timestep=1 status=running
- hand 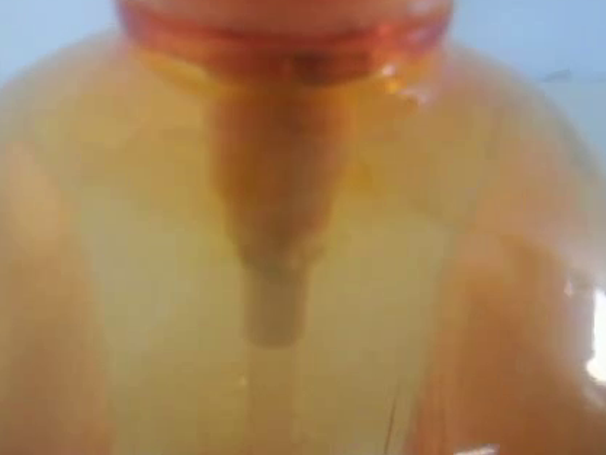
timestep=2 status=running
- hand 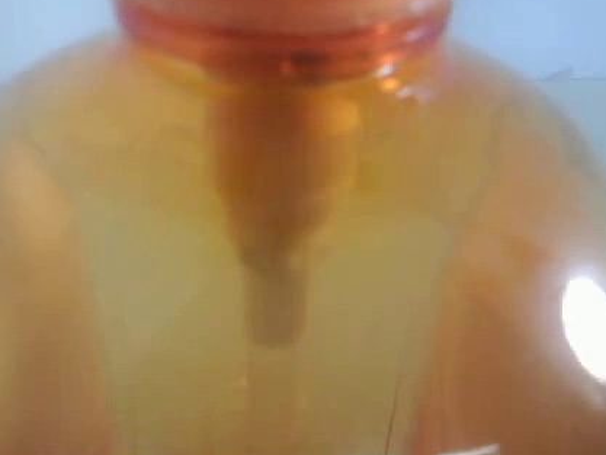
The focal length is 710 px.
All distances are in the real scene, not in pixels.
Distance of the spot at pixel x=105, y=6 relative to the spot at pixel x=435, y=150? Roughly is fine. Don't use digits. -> Twenty-six centimetres
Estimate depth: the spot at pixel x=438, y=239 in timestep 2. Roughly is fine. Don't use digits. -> Forty-one centimetres
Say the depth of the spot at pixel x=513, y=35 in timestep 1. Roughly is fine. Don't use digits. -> Fifty-six centimetres
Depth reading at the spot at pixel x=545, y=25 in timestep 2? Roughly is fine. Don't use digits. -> Fifty-six centimetres
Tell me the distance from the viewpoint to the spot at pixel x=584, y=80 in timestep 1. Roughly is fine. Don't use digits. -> Fifty-nine centimetres
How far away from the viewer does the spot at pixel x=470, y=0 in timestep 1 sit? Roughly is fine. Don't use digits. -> Fifty-four centimetres
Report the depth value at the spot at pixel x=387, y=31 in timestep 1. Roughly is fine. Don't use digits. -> Fifty-four centimetres
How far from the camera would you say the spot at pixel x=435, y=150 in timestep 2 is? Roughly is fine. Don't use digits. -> Forty-nine centimetres
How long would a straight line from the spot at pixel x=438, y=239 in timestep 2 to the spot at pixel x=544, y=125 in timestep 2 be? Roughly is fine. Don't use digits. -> Eighteen centimetres
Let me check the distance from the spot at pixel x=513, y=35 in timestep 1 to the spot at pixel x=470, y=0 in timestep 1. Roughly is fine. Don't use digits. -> Five centimetres
